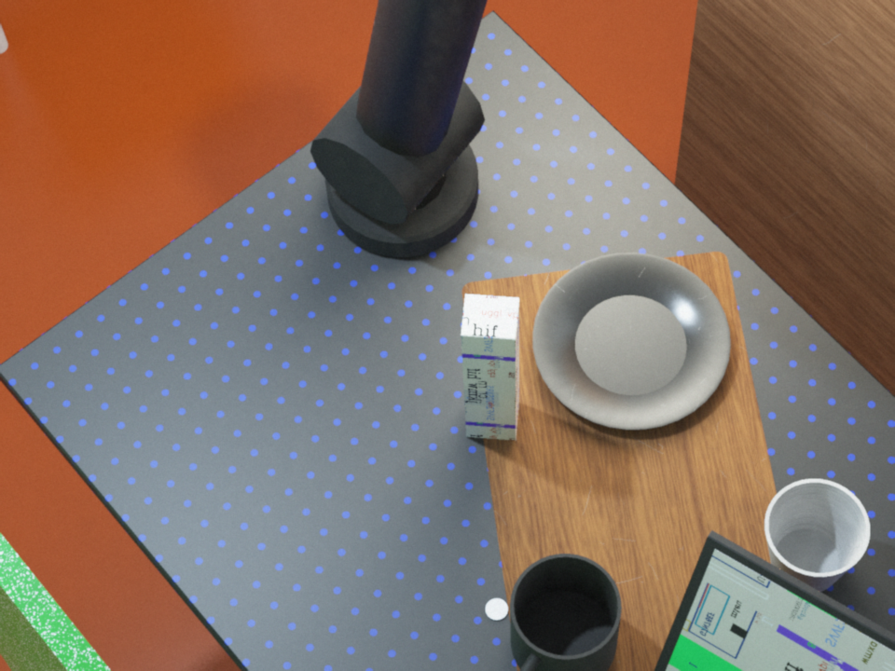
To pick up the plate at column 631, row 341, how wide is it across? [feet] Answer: 0.6 ft
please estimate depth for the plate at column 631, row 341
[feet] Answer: 6.4 ft
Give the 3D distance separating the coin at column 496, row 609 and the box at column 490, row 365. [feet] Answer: 0.7 ft
